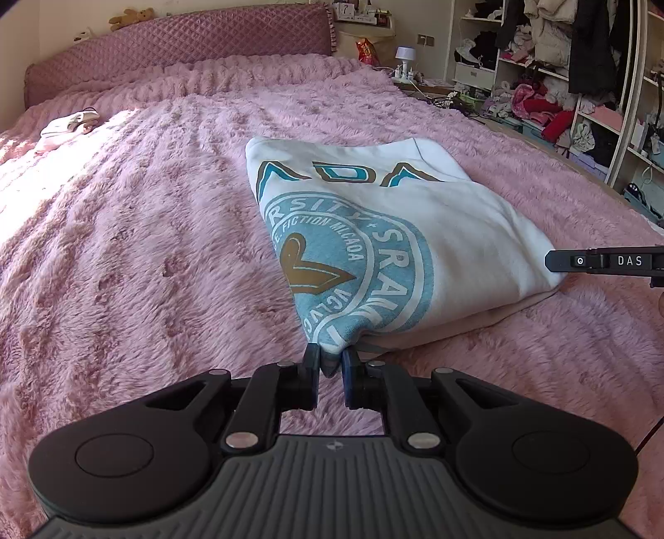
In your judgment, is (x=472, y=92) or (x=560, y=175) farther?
(x=472, y=92)

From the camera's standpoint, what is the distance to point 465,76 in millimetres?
2153

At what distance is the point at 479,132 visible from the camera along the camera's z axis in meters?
0.662

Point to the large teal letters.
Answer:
(353,172)

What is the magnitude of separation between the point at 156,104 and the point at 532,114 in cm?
226.4

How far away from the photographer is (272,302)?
0.706 feet

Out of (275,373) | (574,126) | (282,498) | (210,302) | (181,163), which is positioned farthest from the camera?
(574,126)

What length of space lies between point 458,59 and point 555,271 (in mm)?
2870

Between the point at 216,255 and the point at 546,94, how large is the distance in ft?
7.694

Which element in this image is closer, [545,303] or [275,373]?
[275,373]

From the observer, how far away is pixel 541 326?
215 millimetres

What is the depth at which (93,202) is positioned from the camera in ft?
1.109

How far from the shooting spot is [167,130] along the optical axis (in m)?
0.633

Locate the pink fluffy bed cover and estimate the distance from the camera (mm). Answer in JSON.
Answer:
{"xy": [145, 248], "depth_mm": 255}

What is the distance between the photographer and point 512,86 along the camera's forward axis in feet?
5.938

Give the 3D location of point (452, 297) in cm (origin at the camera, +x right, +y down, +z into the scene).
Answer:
(7.3, 1.4, 18.0)

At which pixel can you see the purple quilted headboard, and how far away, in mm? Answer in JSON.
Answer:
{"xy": [186, 37], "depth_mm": 1276}

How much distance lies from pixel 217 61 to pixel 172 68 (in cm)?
25.7

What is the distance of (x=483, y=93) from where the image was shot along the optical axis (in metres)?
2.089

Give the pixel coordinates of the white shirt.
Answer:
[415,231]

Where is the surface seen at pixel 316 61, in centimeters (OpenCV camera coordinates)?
(-8.4, -111.2, 133.3)
